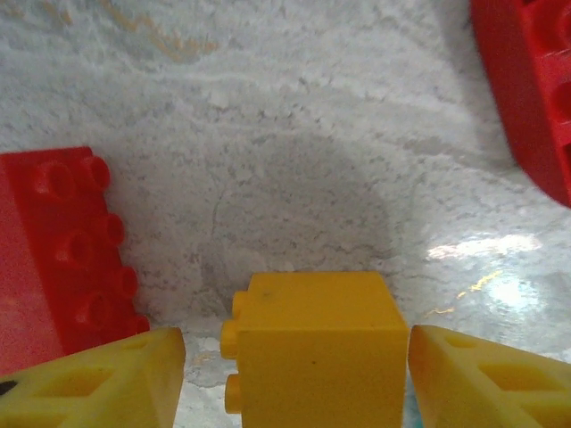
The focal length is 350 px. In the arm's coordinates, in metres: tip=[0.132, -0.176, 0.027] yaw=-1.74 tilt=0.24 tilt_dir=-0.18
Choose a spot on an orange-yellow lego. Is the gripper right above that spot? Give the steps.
Orange-yellow lego: at (312, 343)
Where the gripper would land: (294, 346)
Gap right in the picture ≈ 0.004 m
Gap up in the picture ≈ 0.010 m
Picture right, in the arm's axes = (cos(yaw), sin(yaw)) = (cos(-1.74), sin(-1.74)) = (-0.168, -0.986)
Picture up, in the arm's axes = (-sin(yaw), cos(yaw)) = (0.986, -0.168)
Move = gap right × picture right + gap up × picture up = 0.004 × (-0.168, -0.986) + 0.010 × (0.986, -0.168) = (0.009, -0.006) m
New position = tip + move = (0.132, -0.176) + (0.009, -0.006) = (0.141, -0.182) m
Distance to move = √(0.009² + (-0.006)²) = 0.011 m
Lined up (within 0.02 m)? 0.011 < 0.02, so yes
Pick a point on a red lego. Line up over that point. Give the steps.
Red lego: at (62, 250)
Where the gripper would land: (294, 346)
Gap right in the picture ≈ -0.053 m
Gap up in the picture ≈ 0.030 m
Picture right, in the arm's axes = (cos(yaw), sin(yaw)) = (cos(-1.74), sin(-1.74)) = (-0.168, -0.986)
Picture up, in the arm's axes = (-sin(yaw), cos(yaw)) = (0.986, -0.168)
Move = gap right × picture right + gap up × picture up = -0.053 × (-0.168, -0.986) + 0.030 × (0.986, -0.168) = (0.038, 0.047) m
New position = tip + move = (0.132, -0.176) + (0.038, 0.047) = (0.170, -0.129) m
Distance to move = √(0.038² + 0.047²) = 0.060 m
Lined up before moving (within 0.02 m)? 0.060 ≥ 0.02, so no
